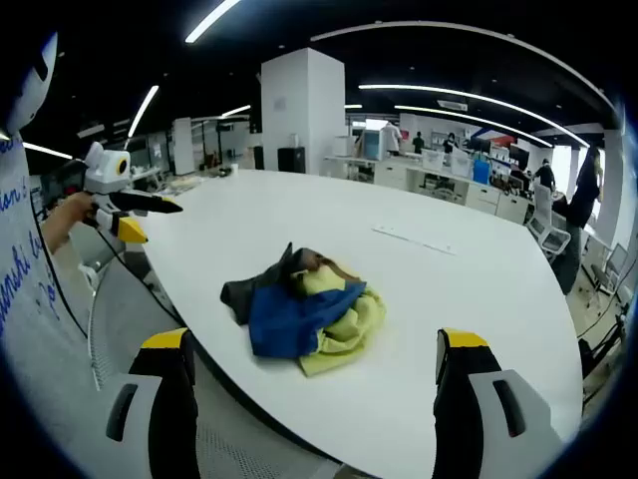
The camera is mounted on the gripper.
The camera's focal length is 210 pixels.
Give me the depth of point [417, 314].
Approximately 0.346 m.
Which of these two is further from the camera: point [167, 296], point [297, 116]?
Point [297, 116].
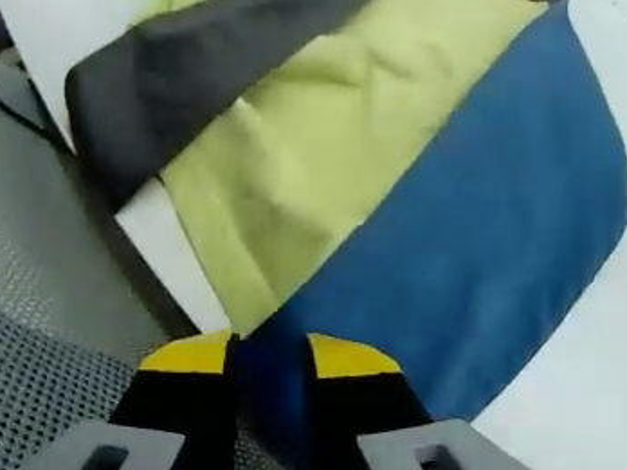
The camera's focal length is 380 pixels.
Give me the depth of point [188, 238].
Approximately 0.168 m.
